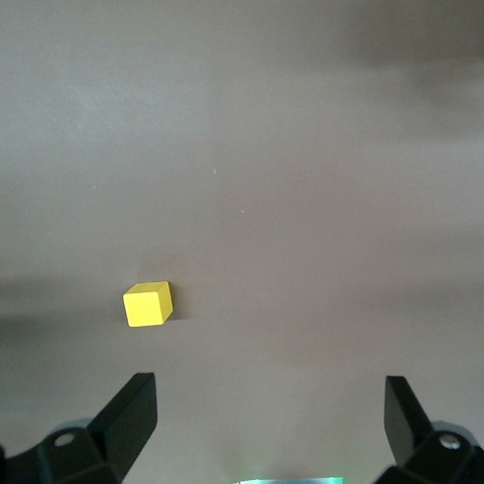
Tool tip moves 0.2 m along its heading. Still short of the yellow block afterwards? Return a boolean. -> true
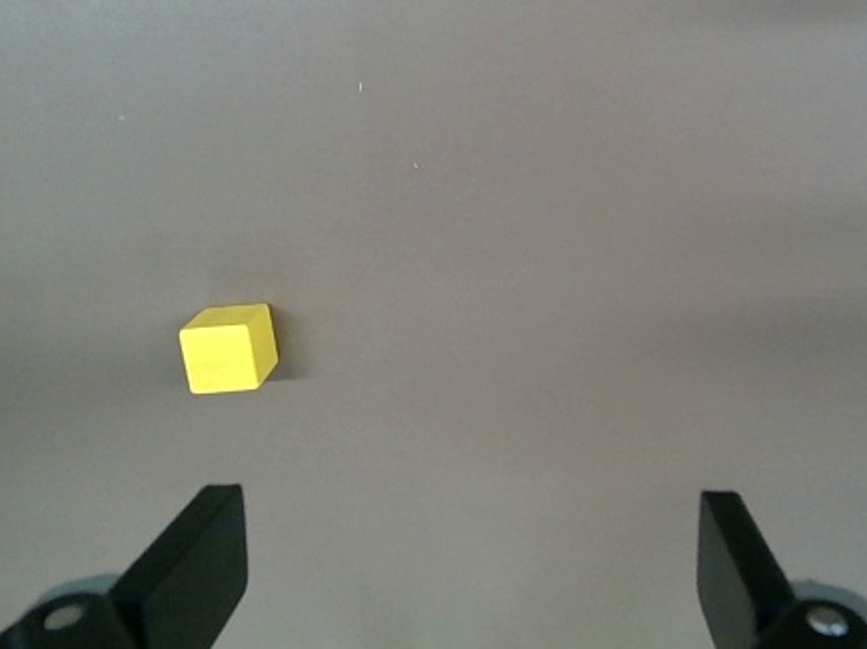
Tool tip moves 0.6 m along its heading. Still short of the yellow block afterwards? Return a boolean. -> false
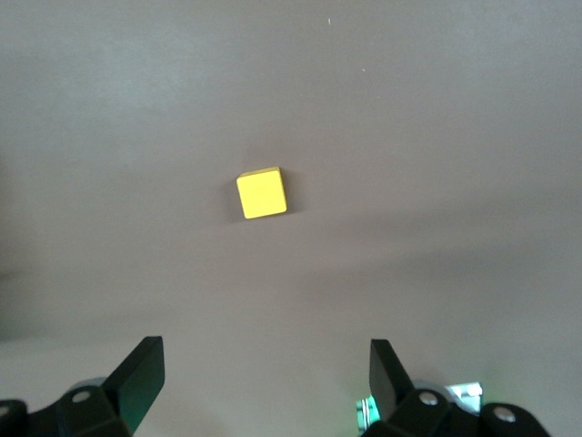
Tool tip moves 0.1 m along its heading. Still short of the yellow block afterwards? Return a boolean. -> true
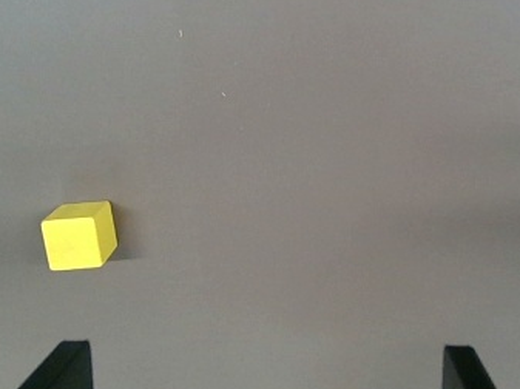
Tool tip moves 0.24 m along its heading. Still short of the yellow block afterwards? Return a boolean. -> true
